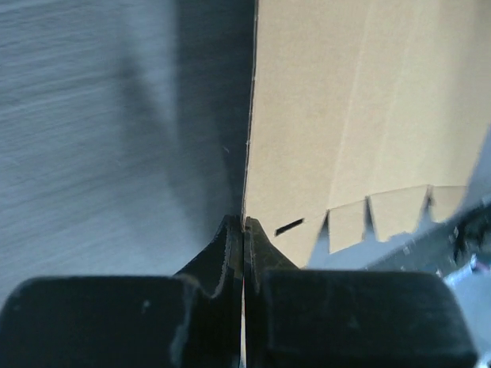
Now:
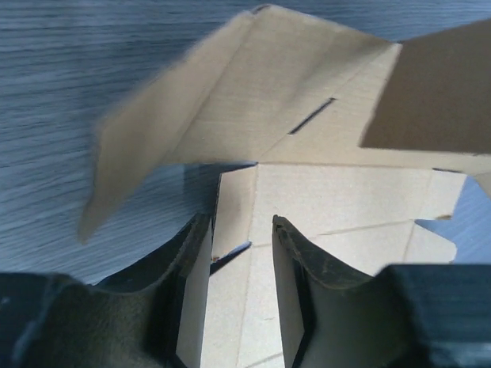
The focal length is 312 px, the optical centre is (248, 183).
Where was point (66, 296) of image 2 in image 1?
on the gripper
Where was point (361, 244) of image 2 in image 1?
[366, 105]
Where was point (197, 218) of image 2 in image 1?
on the gripper
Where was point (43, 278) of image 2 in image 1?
on the gripper
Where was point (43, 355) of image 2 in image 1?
on the gripper
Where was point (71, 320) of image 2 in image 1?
on the gripper
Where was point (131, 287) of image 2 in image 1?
on the gripper
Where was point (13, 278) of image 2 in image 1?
on the gripper
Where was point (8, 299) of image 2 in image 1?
on the gripper
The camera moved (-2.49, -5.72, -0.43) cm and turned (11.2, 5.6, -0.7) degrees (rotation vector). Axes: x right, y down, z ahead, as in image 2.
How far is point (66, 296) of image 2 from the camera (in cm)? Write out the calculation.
Same point in image 1: it moves with the camera, so can't triangulate
Estimated depth ≈ 3.4 cm
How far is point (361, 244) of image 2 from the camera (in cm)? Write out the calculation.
Same point in image 1: (366, 105)
Lens distortion: small
Corrected for the turn = (366, 105) rotated by (-11.2, -5.6, 0.7) degrees = (330, 170)
Parallax in y = 170 - 244 = -74 px
Pixels from centre = 170 - 183 = -13 px
Depth = (focal length × move down - pixels from centre × move ahead) / parallax = (312 × (-5.72) - (-13) × (-0.43)) / (-74) = (-1784.64 - 5.59) / (-74) = -1790.23 / (-74) = 24.2 cm
